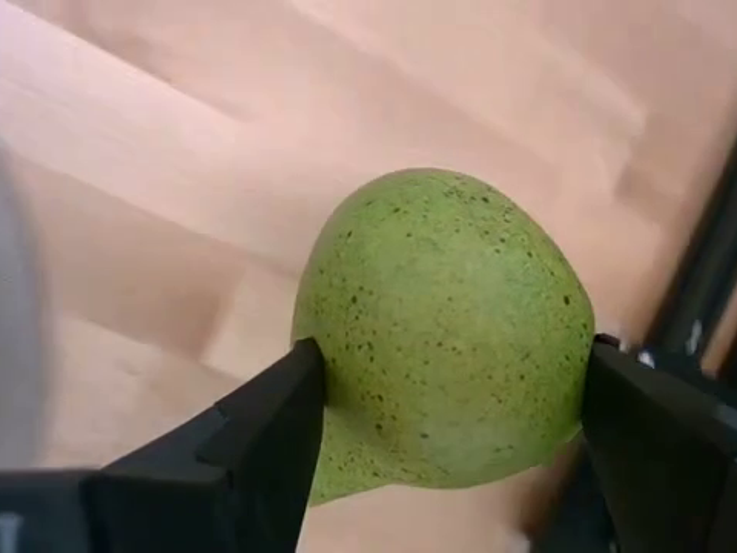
**i need the depth for pixel 157,62
(in cm) Leave out the unit.**
19

**i need the depth for the green pear at 444,332
(in cm) Leave out the unit.**
9

**i need the depth for pixel 60,383
(in cm) Leave out the unit.**
20

**i need the depth for pixel 449,37
(in cm) Leave out the unit.**
21

**i need the depth for pixel 473,260
(in cm) Leave out the unit.**
9

